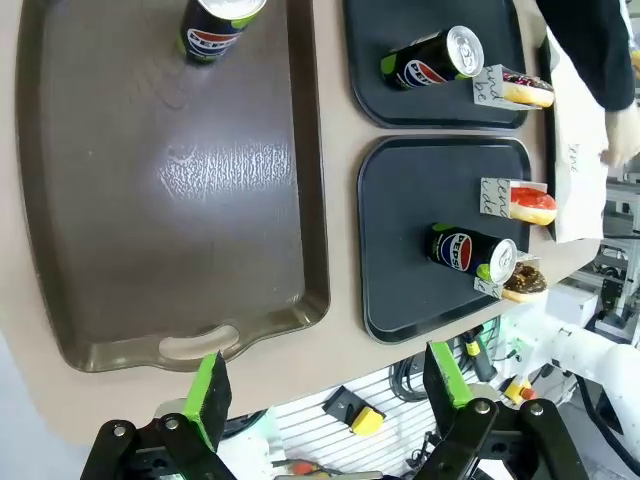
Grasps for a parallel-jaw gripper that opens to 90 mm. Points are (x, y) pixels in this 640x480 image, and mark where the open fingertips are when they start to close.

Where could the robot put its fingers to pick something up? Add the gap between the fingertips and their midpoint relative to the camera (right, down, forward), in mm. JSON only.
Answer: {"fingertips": [[433, 22], [455, 90]], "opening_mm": 73, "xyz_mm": [124, -187, 311]}

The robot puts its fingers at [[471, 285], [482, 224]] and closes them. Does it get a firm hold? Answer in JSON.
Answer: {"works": true}

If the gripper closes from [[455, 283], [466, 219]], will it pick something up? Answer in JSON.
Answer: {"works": false, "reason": "misses"}

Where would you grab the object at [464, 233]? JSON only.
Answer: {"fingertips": [[475, 285], [493, 226]]}

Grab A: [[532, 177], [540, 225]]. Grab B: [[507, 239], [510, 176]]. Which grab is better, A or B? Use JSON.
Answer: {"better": "A", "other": "slips"}

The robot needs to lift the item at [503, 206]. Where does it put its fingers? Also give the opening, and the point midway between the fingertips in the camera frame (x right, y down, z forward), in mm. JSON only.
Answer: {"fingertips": [[528, 235], [537, 177]], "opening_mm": 83, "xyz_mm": [304, -54, 453]}

